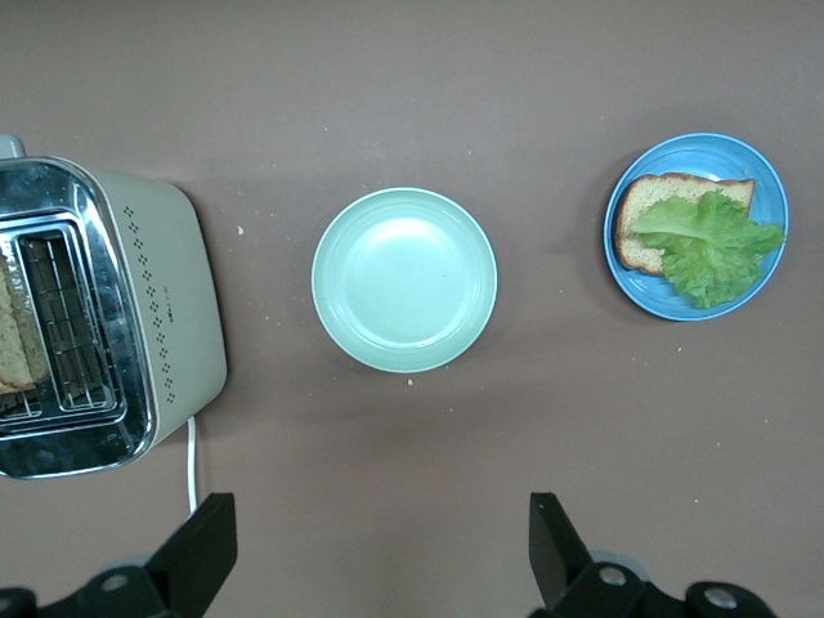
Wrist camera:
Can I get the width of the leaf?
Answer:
107 millimetres
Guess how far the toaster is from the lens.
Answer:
373 millimetres
